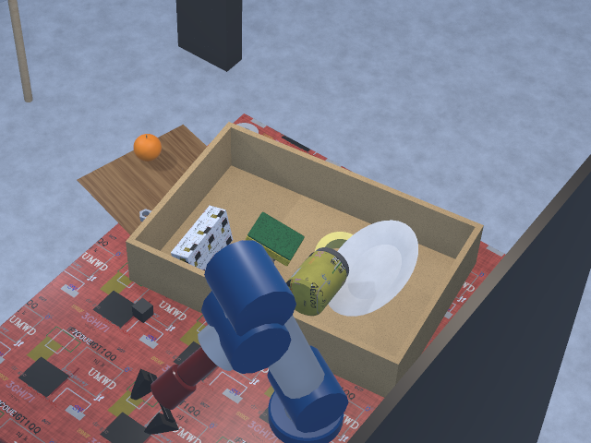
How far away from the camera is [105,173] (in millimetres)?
2871

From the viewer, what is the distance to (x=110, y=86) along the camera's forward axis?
434.7cm

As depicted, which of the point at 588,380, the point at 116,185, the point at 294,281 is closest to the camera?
the point at 294,281

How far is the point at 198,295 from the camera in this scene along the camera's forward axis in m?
2.582

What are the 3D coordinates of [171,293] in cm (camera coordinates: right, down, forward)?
(-25.0, 14.6, 262.7)

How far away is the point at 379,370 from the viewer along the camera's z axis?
96.16 inches

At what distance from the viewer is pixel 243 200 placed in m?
2.826

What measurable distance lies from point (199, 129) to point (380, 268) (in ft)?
5.841

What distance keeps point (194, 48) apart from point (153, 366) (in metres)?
2.103

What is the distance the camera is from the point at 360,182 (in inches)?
107.07

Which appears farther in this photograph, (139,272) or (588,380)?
(588,380)

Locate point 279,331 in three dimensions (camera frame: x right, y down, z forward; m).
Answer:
(-0.026, 0.177, 2.088)

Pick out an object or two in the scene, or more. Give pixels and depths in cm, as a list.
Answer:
- sponge [275, 238]: 265.5 cm
- box [204, 238]: 263.3 cm

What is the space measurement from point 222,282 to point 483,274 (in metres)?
0.824

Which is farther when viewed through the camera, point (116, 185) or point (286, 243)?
point (116, 185)

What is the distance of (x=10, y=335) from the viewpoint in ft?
8.421

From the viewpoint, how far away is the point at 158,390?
7.080 ft

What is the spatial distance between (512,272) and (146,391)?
0.650m
